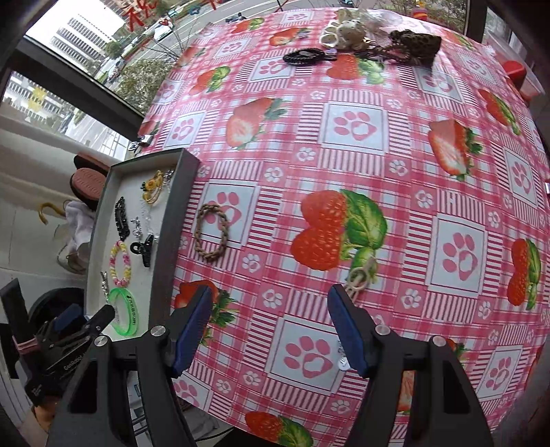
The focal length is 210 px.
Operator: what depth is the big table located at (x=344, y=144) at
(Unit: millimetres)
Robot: 200 mm
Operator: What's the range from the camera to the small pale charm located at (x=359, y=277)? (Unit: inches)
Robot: 6.8 in
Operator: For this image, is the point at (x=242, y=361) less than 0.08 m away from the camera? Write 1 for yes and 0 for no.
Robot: 0
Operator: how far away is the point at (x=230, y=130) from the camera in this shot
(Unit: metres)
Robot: 0.256 m
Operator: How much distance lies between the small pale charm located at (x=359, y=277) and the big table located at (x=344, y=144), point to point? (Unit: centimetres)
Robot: 13.5 cm
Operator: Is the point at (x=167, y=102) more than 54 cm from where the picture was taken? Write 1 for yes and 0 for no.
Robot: 0
